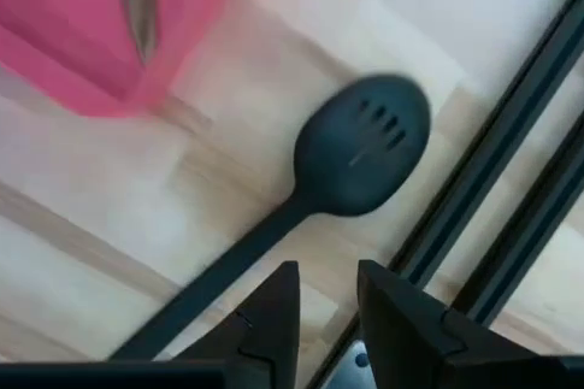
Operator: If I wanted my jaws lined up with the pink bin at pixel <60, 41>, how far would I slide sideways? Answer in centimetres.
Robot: left by 14.7
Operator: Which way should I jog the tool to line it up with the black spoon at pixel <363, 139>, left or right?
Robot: right
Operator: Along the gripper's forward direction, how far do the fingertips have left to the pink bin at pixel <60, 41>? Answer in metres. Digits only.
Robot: 0.147
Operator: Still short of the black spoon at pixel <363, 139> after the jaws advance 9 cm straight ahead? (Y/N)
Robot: Y
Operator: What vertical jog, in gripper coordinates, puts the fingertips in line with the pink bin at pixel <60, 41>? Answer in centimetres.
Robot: up by 7.0
